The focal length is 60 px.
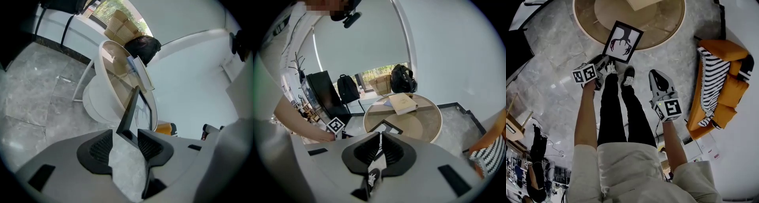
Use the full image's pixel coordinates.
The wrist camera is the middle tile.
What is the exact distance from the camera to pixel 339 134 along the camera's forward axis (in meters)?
0.221

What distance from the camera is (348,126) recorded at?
113.0cm

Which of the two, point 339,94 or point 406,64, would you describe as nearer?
point 406,64

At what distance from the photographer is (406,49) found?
2.268 ft

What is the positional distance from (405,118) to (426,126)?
0.508 ft

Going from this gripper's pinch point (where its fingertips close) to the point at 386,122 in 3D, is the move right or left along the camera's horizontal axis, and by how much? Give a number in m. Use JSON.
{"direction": "right", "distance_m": 0.047}

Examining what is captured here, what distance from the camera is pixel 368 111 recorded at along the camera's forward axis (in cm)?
57.1

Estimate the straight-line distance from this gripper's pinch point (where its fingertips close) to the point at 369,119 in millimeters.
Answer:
388

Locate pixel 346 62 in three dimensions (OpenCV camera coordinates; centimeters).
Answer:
(-63.1, -71.7, 88.9)

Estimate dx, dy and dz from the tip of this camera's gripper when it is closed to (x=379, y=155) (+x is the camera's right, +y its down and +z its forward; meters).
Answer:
(0.001, 0.192, 0.112)

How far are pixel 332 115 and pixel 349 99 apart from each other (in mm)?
433

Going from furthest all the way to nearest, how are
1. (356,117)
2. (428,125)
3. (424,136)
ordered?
1. (356,117)
2. (428,125)
3. (424,136)

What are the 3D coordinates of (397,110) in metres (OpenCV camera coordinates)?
(0.117, 0.062, 0.415)

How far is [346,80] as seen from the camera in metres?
0.974

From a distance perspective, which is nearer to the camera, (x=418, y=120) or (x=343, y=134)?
(x=343, y=134)

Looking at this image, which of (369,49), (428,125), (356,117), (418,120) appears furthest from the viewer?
(356,117)

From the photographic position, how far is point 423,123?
0.332 metres

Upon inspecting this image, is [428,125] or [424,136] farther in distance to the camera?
[428,125]

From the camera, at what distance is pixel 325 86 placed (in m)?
0.793

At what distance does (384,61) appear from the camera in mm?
835

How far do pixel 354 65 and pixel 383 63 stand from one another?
523 millimetres

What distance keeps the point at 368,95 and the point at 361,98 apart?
142 millimetres

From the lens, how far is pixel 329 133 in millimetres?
211

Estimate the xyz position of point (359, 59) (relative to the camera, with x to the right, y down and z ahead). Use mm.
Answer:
(-354, -699, 857)

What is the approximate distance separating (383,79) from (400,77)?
0.291 meters

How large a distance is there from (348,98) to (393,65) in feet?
3.276

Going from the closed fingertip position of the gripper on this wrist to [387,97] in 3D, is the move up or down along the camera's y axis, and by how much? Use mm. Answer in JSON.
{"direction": "up", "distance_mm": 96}
